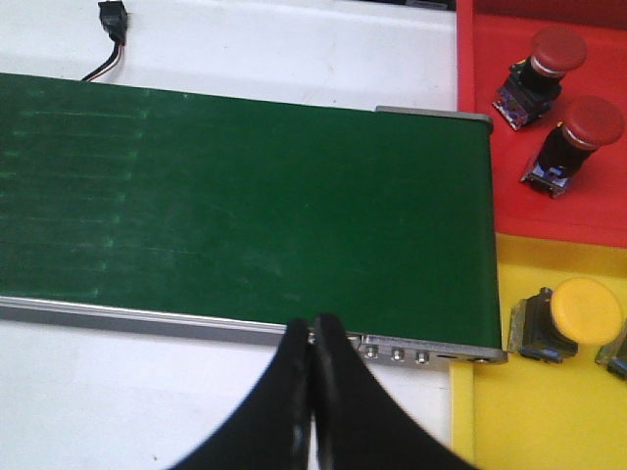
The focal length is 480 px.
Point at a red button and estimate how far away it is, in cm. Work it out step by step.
Position in the image: (560, 49)
Edge pixels: (532, 48), (586, 48)
Apparent span = 586 - 532 = 54 px
Real span ≈ 3.6 cm
Distance = focal length · real span / apparent span = 480 · 3.6 / 54 = 32.0 cm
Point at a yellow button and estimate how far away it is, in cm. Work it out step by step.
Position in the image: (586, 312)
Edge pixels: (586, 278), (586, 344)
Apparent span = 344 - 278 = 66 px
Real span ≈ 3.6 cm
Distance = focal length · real span / apparent span = 480 · 3.6 / 66 = 26.2 cm
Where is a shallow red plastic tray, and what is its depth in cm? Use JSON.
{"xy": [495, 29], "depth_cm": 44.4}
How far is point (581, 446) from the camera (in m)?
0.305
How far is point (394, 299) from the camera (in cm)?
27.3
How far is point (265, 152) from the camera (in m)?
0.308
